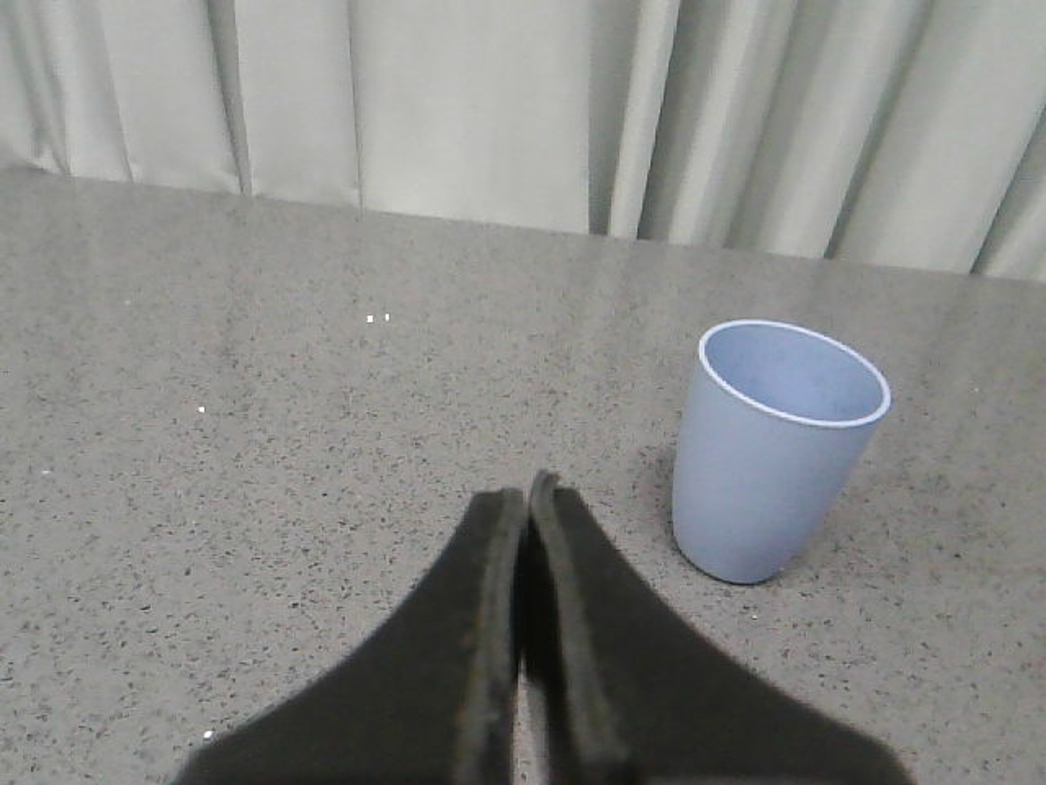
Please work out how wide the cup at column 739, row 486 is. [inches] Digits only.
2.8

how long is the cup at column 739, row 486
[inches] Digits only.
4.7

